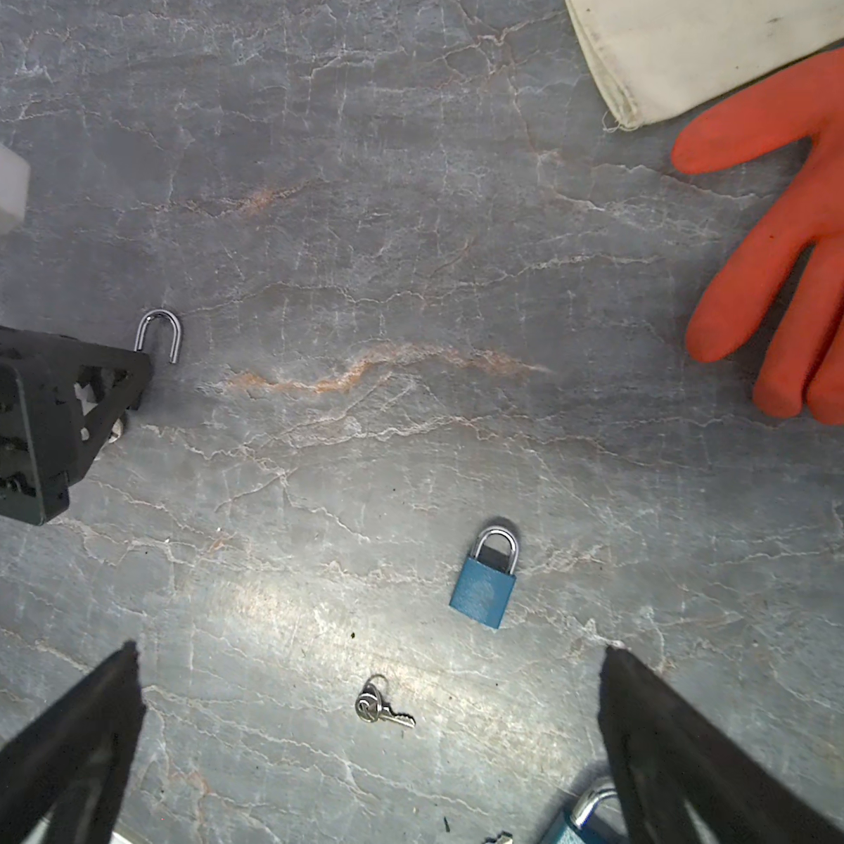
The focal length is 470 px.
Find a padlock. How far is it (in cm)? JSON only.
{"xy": [481, 596], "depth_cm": 22.2}
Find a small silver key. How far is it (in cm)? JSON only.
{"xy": [373, 710], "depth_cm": 23.8}
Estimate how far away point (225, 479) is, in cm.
27.0
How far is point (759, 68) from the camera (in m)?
0.217
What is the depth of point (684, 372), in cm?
21.9
